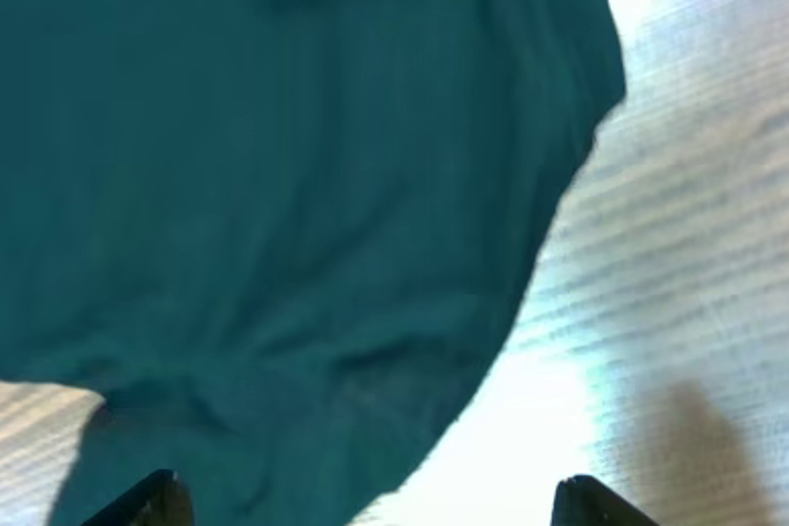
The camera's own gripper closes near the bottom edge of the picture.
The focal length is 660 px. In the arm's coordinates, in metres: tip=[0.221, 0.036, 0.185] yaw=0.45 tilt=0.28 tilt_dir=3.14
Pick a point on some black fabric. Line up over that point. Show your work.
Black fabric: at (157, 147)
Spot straight below the gripper: (489, 212)
Gap right in the picture ≈ -0.156 m
Gap up in the picture ≈ 0.023 m
Picture right, in the arm's axes = (cos(yaw), sin(yaw)) = (cos(0.45), sin(0.45)) = (0.900, 0.435)
Picture up, in the arm's axes = (-sin(yaw), cos(yaw)) = (-0.435, 0.900)
Move = gap right × picture right + gap up × picture up = -0.156 × (0.900, 0.435) + 0.023 × (-0.435, 0.900) = (-0.150, -0.047) m
New position = tip + move = (0.221, 0.036) + (-0.150, -0.047) = (0.071, -0.011) m
Distance to move = √((-0.150)² + (-0.047)²) = 0.157 m
Lined up already (within 0.02 m)? 0.157 ≥ 0.02, so no
